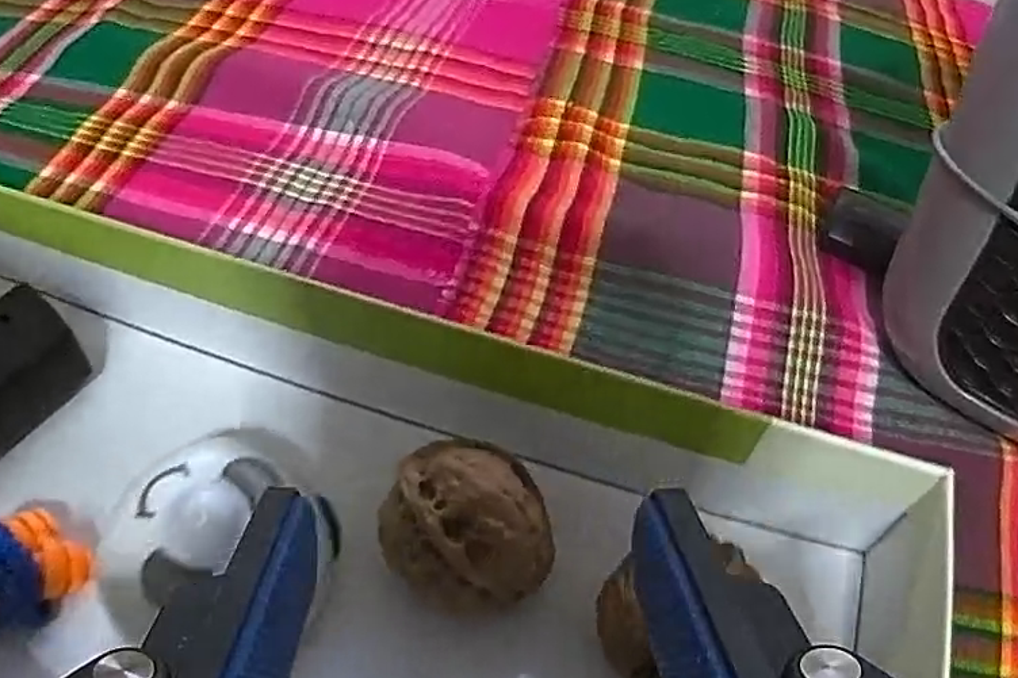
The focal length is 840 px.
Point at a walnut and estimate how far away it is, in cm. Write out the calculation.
Location: (460, 525)
Edge pixels: (457, 441), (472, 612)
Span in the image = sqrt((472 - 457)^2 + (612 - 441)^2) = 172 px
True span ≈ 2.9 cm
Depth = focal length * true span / span in the image = 840 * 2.9 / 172 = 14.2 cm
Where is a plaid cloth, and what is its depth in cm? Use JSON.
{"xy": [581, 122], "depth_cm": 24.3}
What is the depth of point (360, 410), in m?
0.171
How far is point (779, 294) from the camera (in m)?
0.198
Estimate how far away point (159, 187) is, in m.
0.215
